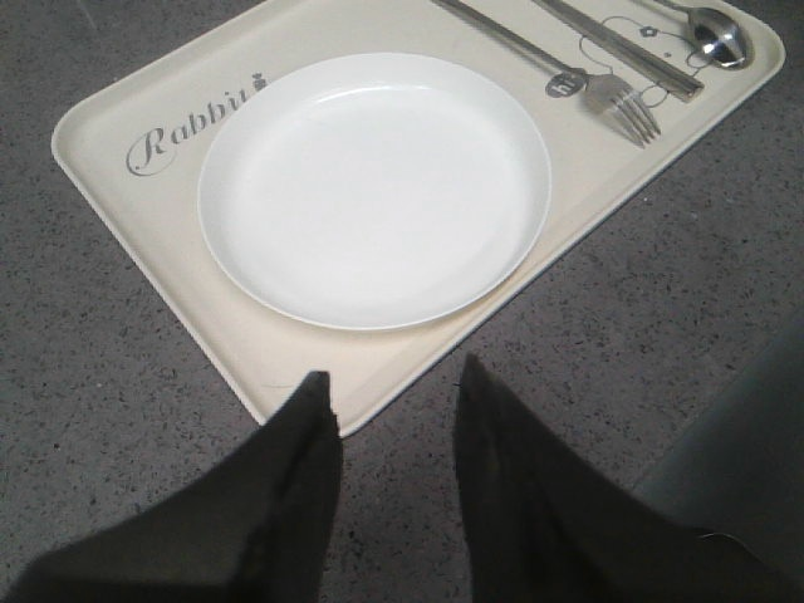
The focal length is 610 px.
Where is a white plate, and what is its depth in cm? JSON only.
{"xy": [374, 189], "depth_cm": 34.1}
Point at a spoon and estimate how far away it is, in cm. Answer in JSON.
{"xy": [719, 38], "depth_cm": 37.8}
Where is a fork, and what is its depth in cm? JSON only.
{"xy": [609, 94], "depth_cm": 34.9}
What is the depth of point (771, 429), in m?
0.266
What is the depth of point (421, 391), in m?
0.282
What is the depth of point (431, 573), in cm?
24.3
